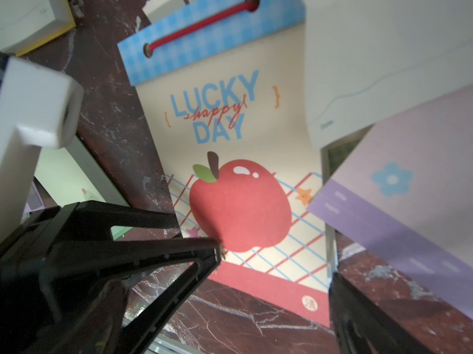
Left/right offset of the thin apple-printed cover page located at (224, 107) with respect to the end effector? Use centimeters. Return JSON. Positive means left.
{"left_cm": 0.1}
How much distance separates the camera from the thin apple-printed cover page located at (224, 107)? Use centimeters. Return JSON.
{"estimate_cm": 9.7}
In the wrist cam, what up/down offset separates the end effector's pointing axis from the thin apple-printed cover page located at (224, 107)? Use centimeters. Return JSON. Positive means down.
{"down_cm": -6.8}
